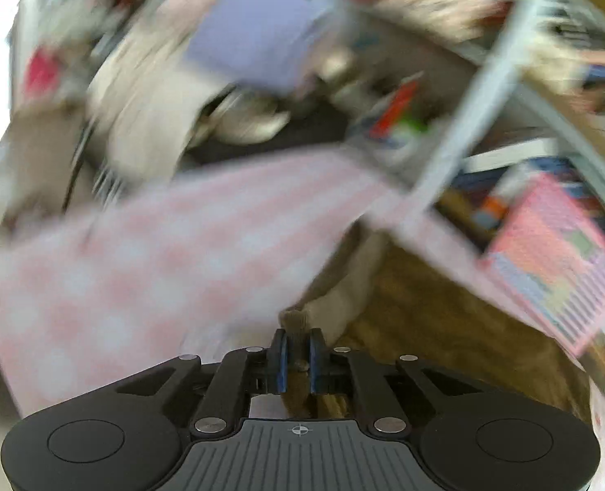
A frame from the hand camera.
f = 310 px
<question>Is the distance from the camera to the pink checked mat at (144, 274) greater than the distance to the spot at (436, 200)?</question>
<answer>nope</answer>
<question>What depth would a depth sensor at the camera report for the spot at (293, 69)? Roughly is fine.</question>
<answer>367 mm</answer>
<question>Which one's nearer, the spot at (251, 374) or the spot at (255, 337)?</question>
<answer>the spot at (251, 374)</answer>
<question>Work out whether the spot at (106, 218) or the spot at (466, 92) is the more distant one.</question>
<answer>the spot at (466, 92)</answer>
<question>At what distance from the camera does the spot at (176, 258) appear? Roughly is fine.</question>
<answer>216 mm</answer>
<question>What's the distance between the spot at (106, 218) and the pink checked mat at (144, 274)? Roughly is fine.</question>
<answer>67 mm</answer>
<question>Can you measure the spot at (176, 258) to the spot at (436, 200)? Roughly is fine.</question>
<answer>451 mm</answer>
